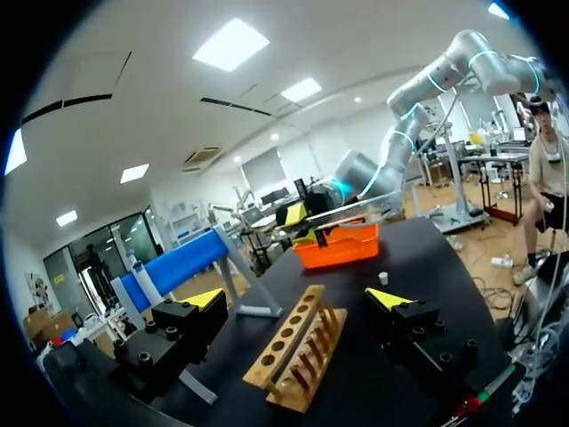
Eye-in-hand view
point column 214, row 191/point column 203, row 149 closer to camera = point column 203, row 149
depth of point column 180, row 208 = 426cm
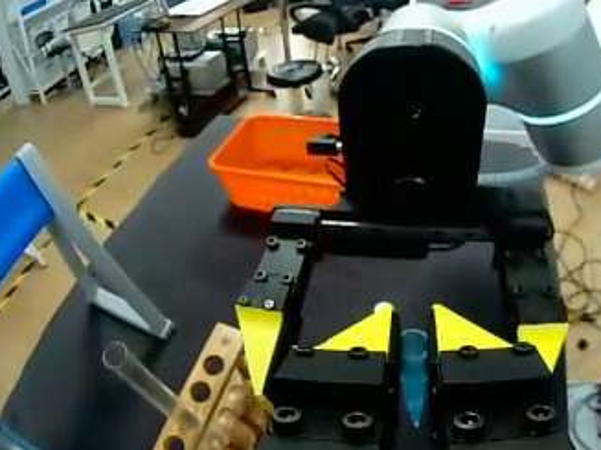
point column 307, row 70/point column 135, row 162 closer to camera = point column 307, row 70
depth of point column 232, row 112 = 250cm
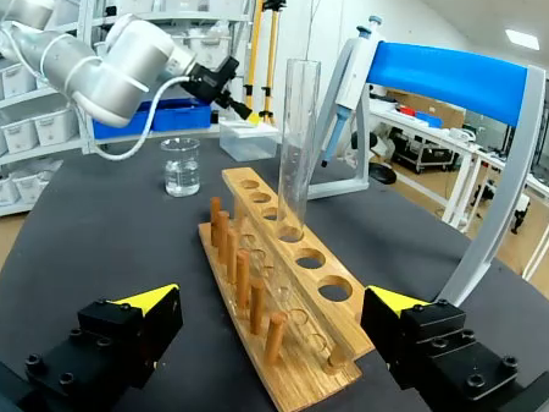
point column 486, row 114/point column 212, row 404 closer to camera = point column 212, row 404
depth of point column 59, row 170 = 46cm
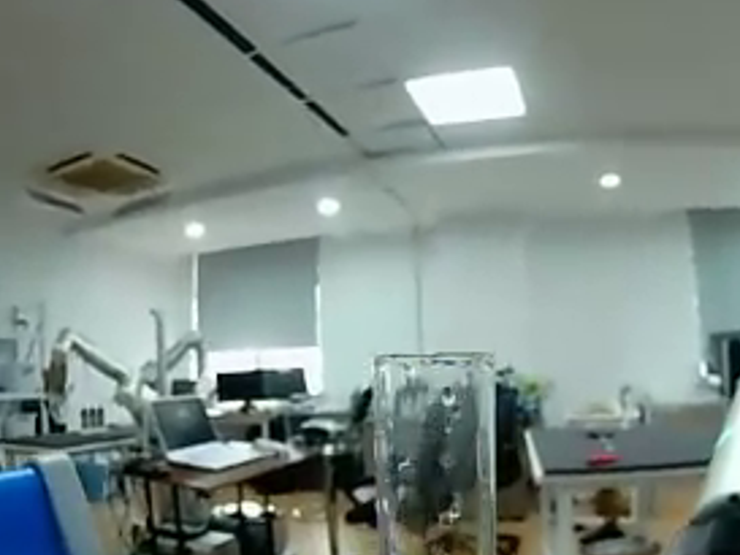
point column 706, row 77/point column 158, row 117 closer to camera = point column 706, row 77
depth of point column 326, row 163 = 422cm
